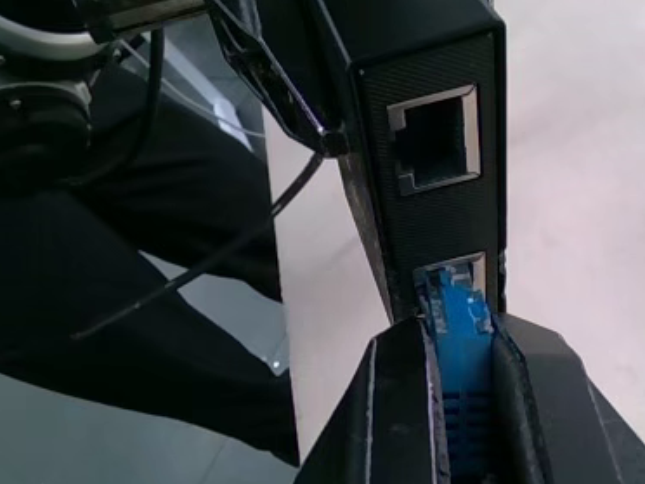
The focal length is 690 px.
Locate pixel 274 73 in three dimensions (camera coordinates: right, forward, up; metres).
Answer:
(-0.006, 0.095, 0.022)

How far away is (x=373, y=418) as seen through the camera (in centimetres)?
6.8

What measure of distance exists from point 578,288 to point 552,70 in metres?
0.110

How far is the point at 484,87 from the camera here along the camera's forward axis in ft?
0.271

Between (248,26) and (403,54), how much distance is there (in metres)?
0.027

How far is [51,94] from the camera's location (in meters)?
0.258

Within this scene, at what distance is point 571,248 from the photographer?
9.42 inches

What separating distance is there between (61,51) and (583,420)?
22.7 centimetres

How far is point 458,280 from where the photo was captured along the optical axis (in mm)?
99

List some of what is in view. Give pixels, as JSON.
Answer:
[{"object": "cable", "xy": [462, 339]}]

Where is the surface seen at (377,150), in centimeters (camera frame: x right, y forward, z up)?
(0.7, 8.4, 1.1)

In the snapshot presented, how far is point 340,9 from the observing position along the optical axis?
8.4 cm

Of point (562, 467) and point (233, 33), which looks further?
point (233, 33)

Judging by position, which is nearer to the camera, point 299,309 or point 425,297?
point 425,297

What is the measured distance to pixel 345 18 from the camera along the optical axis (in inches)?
3.24

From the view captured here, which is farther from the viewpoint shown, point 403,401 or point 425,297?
point 425,297

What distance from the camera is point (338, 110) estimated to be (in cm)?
8.9

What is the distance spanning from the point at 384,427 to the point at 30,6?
21.5 cm
